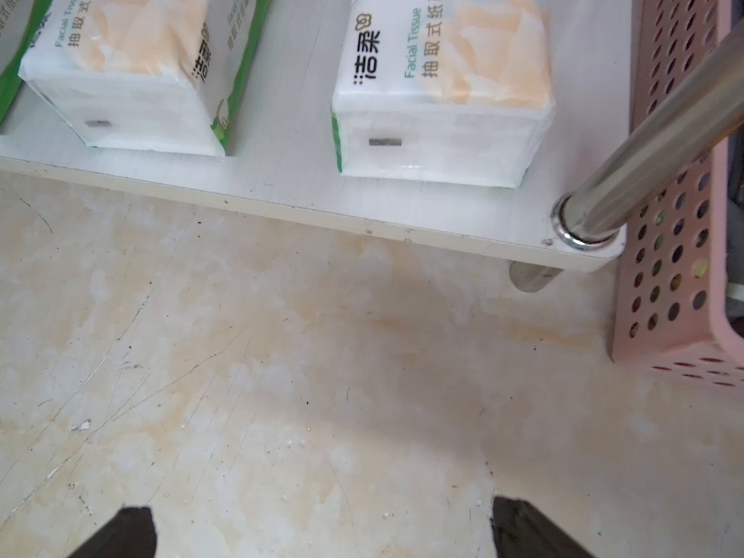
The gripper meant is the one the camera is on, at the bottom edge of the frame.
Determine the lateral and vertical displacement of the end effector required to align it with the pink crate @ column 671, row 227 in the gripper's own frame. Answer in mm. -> right 186 millimeters, up 42 millimeters
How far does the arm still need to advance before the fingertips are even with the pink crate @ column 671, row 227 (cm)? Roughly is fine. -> about 14 centimeters
